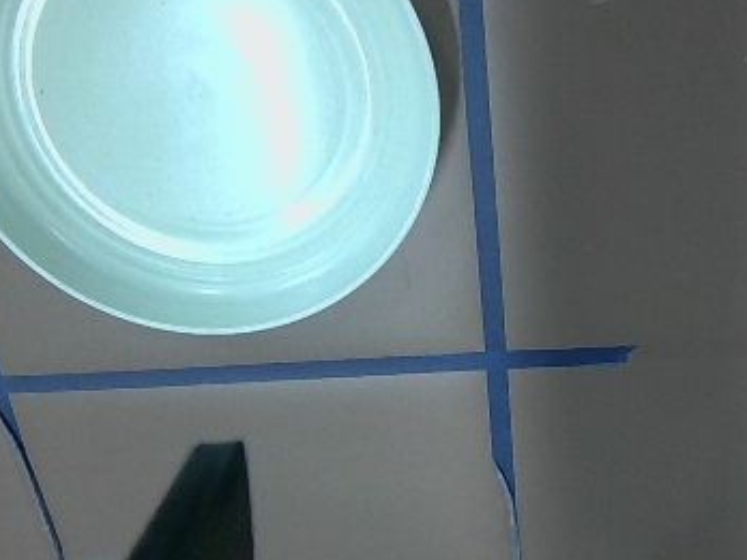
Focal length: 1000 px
The distance from the gripper fingertips to the plate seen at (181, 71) is what?
A) 0.19m B) 0.44m C) 0.29m
C)
